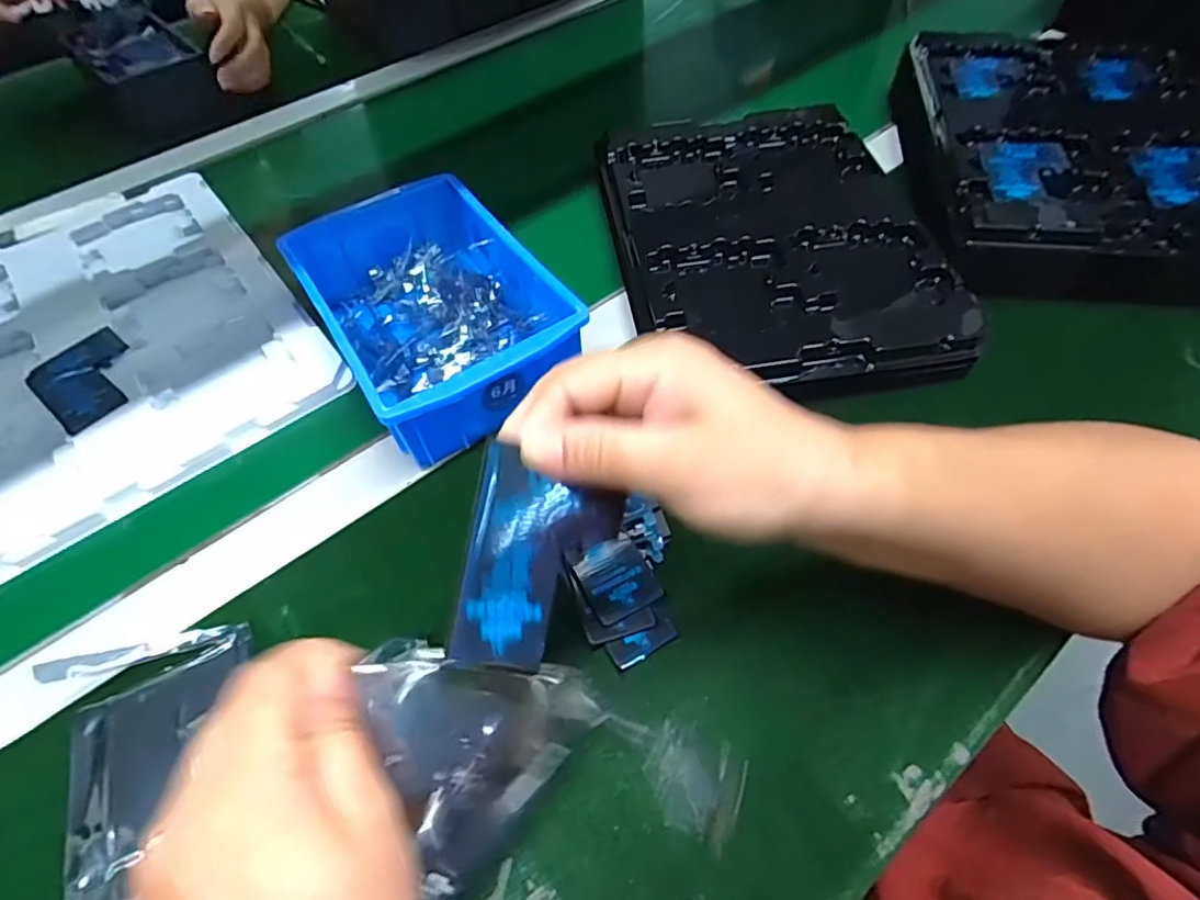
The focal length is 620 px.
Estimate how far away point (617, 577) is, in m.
0.32
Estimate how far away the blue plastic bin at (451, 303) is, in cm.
40.8
